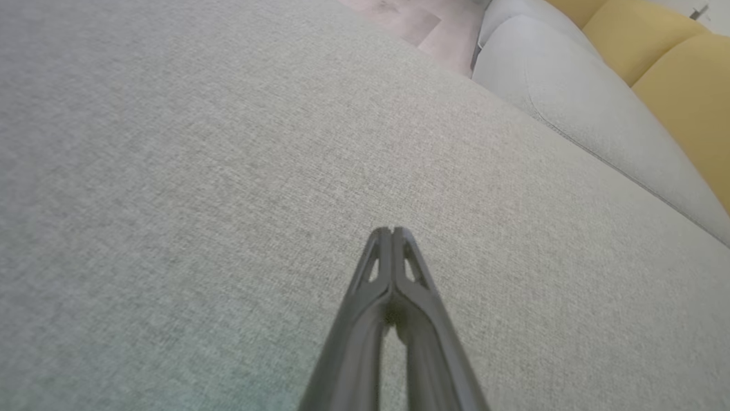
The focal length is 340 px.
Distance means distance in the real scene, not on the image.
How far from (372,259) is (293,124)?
12.6 cm

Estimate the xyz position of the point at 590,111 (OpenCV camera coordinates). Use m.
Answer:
(0.427, -0.180, 0.610)

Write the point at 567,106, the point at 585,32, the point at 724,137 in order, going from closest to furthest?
the point at 567,106 < the point at 724,137 < the point at 585,32

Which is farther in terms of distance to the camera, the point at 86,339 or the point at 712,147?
the point at 712,147

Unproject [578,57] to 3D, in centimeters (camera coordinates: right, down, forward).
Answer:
(62.9, -43.8, 95.0)

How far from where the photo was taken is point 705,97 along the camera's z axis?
0.93 m

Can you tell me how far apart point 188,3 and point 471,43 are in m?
2.10

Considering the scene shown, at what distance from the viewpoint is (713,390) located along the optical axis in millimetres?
179

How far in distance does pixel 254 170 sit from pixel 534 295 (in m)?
0.16

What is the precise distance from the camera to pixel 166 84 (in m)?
0.18

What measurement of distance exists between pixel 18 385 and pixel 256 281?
0.07 m

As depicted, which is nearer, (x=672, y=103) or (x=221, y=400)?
(x=221, y=400)

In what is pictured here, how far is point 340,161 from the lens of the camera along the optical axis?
18.8 cm

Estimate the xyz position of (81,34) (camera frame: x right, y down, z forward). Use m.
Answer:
(-0.150, -0.091, 0.185)

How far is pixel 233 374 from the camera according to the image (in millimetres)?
114

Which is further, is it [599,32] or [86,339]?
[599,32]

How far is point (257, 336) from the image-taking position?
0.12 metres

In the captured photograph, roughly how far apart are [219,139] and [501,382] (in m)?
0.17

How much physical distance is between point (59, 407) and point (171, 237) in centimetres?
6.0

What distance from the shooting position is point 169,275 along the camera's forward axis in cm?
12.5

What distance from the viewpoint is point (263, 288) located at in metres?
0.13

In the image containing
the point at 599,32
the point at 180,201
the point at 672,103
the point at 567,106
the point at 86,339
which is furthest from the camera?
the point at 599,32

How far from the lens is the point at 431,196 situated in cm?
19.5
